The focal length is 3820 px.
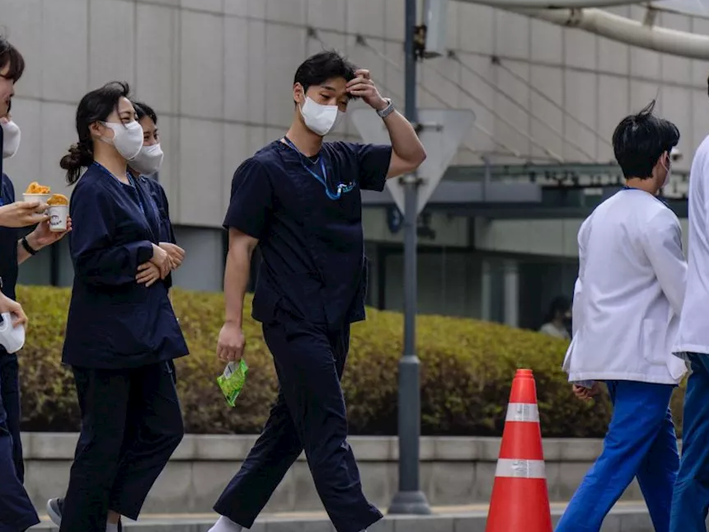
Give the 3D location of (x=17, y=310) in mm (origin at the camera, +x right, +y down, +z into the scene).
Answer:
(-1266, 167, 14343)

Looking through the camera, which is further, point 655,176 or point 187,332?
point 187,332

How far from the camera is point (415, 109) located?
30053mm

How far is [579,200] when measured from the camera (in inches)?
2136

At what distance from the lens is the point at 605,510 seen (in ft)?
45.4

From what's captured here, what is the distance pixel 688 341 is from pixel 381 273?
41676 mm

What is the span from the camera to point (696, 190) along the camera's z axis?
1430 centimetres

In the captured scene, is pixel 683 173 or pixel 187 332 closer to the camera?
pixel 187 332

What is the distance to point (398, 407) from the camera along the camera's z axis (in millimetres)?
30015

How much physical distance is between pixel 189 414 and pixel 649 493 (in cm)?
1424

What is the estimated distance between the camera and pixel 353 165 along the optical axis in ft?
48.7

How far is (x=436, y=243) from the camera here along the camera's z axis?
5684cm

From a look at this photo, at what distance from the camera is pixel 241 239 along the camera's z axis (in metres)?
14.5

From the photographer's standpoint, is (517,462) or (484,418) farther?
(484,418)

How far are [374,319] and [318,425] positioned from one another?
20183 millimetres

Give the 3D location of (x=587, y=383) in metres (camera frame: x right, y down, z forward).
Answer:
(0.90, 0.45, 14.69)

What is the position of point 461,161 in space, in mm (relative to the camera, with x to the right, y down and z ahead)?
(1563, -1533, 55948)

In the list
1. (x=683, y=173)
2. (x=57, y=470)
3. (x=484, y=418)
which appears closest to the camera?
(x=57, y=470)

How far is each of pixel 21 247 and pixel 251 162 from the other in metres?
1.89

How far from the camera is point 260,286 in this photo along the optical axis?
14645 millimetres

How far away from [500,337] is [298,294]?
70.0 feet

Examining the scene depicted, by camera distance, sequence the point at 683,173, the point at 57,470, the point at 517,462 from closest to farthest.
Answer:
the point at 517,462 < the point at 57,470 < the point at 683,173

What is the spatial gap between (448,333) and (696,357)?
21047mm
